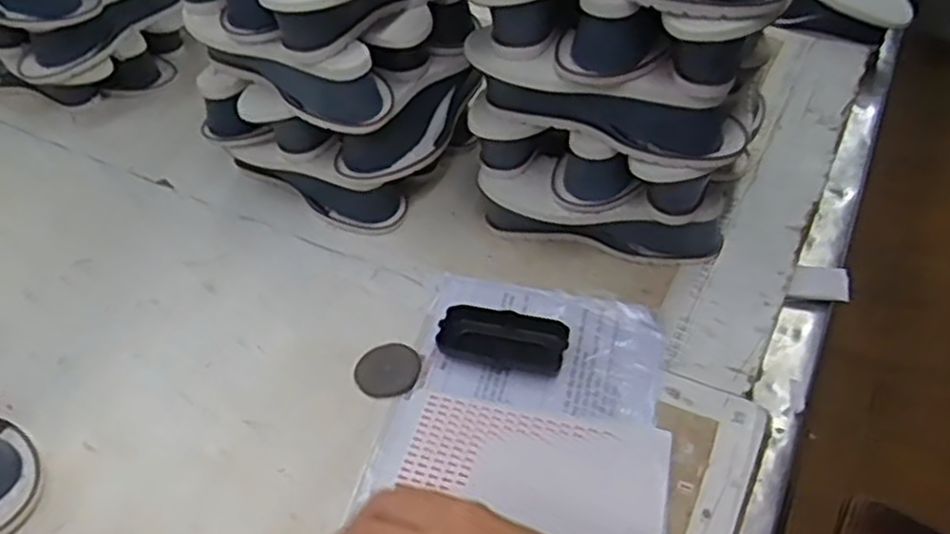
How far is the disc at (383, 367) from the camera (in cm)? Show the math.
Edge pixels: (353, 370), (420, 370)
Actual size ~ 5.9 cm
Size in the image = 420 - 353 = 67 px
Focal length ~ 740 px
Depth = focal length * actual size / size in the image = 740 * 5.9 / 67 = 65.2 cm
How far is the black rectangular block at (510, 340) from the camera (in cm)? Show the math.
Edge pixels: (438, 322), (566, 350)
Actual size ~ 11.5 cm
Size in the image = sqrt((566 - 438)**2 + (350 - 322)**2) = 131 px
Depth = focal length * actual size / size in the image = 740 * 11.5 / 131 = 65.0 cm
